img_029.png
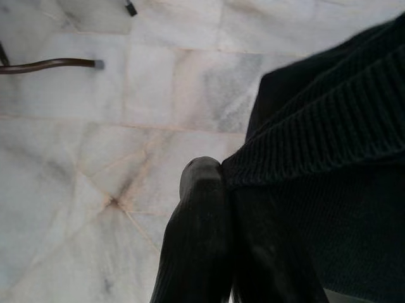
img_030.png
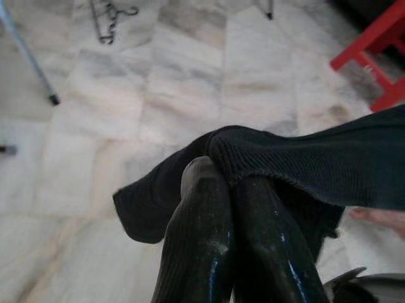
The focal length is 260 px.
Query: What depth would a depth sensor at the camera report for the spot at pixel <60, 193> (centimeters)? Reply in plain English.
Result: Roughly 70.5 centimeters.
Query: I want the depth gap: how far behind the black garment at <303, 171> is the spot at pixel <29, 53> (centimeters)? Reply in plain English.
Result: Something like 65.3 centimeters.
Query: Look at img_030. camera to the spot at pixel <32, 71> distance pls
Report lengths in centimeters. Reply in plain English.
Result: Somewhere near 85.2 centimeters.
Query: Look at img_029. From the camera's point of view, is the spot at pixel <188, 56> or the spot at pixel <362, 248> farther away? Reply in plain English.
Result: the spot at pixel <188, 56>
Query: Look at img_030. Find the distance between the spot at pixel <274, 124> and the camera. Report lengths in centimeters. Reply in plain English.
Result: I'd say 97.9 centimeters.
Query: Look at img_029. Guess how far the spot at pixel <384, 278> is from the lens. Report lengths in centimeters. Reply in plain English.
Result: Estimated at 8.5 centimeters.
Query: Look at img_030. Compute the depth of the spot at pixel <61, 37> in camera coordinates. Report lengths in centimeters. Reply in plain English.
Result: It's about 93.6 centimeters away.
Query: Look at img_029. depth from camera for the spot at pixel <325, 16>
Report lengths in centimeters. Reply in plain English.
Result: Around 75.2 centimeters.
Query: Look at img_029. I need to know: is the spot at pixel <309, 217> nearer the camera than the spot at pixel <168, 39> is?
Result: yes
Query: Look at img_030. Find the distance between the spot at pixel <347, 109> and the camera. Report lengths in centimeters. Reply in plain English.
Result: Around 111.7 centimeters.
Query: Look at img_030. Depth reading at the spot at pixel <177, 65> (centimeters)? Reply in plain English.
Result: 99.5 centimeters, roughly.
